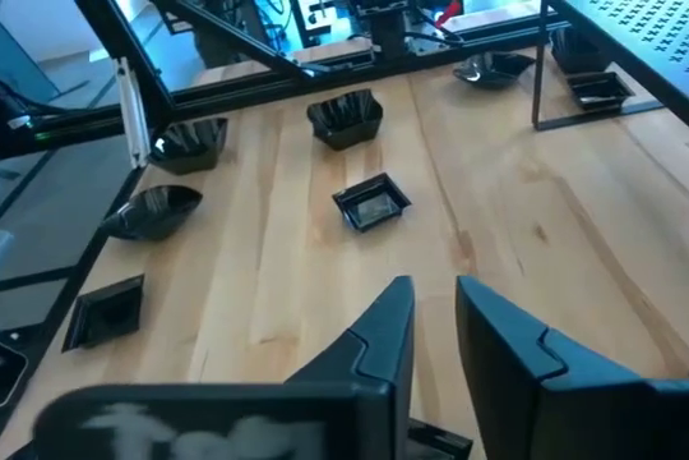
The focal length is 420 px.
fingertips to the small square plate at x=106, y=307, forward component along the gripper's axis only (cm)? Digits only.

23.1

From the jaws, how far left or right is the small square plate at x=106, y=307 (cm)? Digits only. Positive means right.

-28.2

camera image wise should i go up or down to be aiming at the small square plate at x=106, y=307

down

